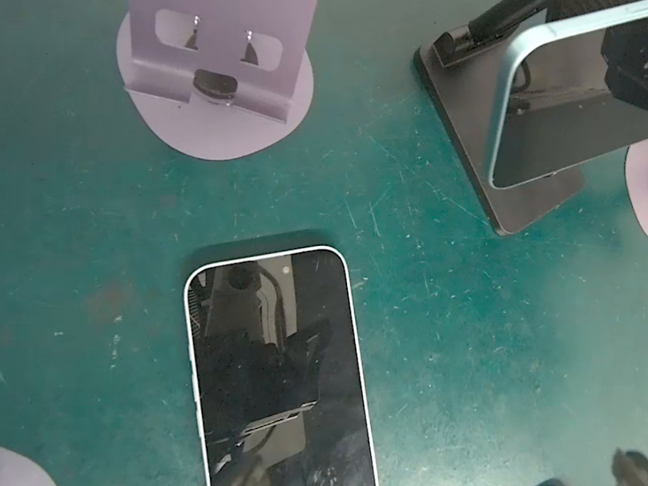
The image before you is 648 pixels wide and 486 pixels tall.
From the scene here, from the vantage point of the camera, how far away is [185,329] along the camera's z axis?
24.0cm

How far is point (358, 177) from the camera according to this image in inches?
10.20

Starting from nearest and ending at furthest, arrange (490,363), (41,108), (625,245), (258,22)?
(258,22) → (41,108) → (490,363) → (625,245)

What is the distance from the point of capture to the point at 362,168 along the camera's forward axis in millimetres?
260

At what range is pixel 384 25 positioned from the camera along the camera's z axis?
0.883ft

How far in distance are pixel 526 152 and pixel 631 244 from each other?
151mm

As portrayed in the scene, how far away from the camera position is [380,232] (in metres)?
0.26

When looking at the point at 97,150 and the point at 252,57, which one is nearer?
the point at 252,57

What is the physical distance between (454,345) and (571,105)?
0.13 meters

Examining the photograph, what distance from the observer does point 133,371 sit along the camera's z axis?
236 millimetres

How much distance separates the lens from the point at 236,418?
0.24m

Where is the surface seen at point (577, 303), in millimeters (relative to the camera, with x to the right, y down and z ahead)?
(155, 35, 275)

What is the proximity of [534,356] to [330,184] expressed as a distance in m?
0.15

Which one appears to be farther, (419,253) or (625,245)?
(625,245)

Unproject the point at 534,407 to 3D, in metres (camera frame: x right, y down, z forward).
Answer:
(0.120, 0.088, 0.265)

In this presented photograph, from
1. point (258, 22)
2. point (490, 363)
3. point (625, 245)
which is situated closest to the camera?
point (258, 22)

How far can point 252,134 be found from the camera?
251 millimetres

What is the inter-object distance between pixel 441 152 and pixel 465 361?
110 millimetres

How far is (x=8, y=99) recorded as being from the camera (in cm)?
23.8

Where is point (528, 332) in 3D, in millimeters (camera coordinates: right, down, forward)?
(119, 49, 268)

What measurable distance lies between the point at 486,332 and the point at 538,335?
35mm

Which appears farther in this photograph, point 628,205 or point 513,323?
point 628,205

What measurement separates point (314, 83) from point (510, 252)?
5.53 inches
